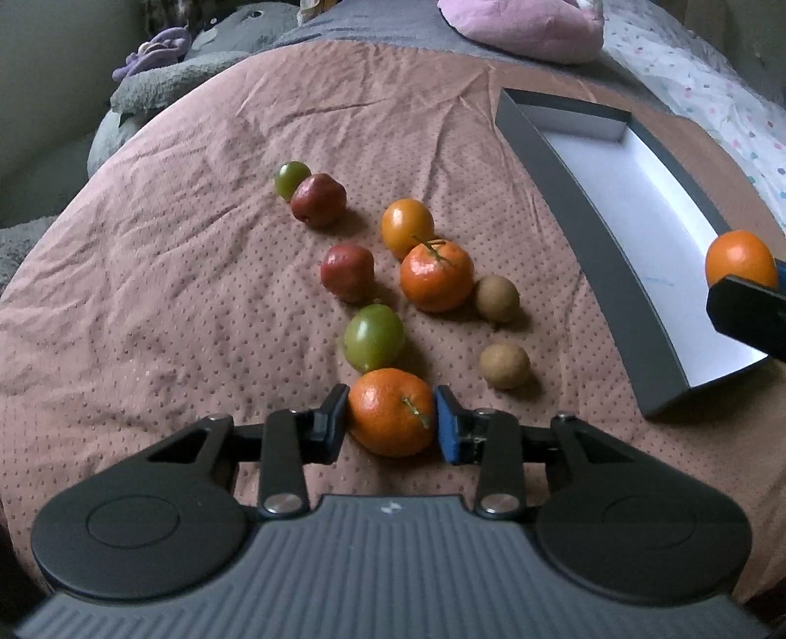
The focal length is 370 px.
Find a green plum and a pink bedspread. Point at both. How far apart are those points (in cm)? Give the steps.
Green plum: pixel (374, 337), depth ≈ 17.2 cm
Pink bedspread: pixel (172, 275), depth ≈ 19.8 cm
Offset across the image ≈ 13.3 cm
Depth offset = 19.8 − 17.2 = 2.6 cm
Total distance = √(offset across the image² + depth offset²) = √(13.3² + 2.6²) = 13.6 cm
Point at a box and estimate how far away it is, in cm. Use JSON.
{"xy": [604, 266], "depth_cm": 20.4}
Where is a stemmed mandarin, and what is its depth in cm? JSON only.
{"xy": [388, 410], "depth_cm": 13.2}
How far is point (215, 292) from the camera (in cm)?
19.6
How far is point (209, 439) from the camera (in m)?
0.084
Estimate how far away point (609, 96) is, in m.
0.431
